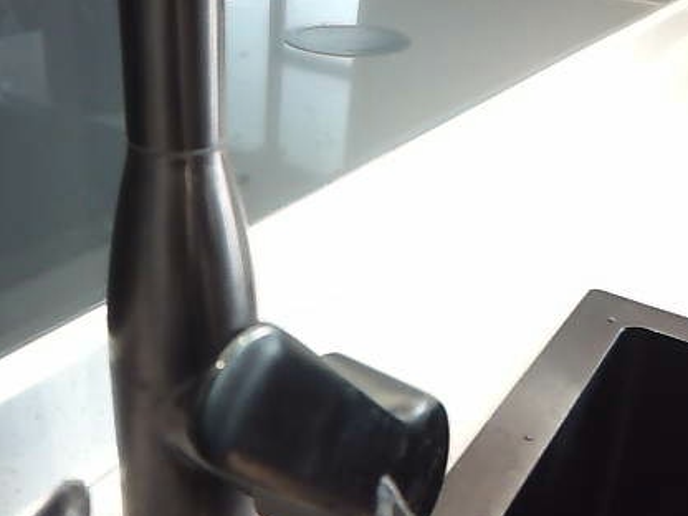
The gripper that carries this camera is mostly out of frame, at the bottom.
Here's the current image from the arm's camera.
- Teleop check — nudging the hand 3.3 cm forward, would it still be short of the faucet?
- Yes
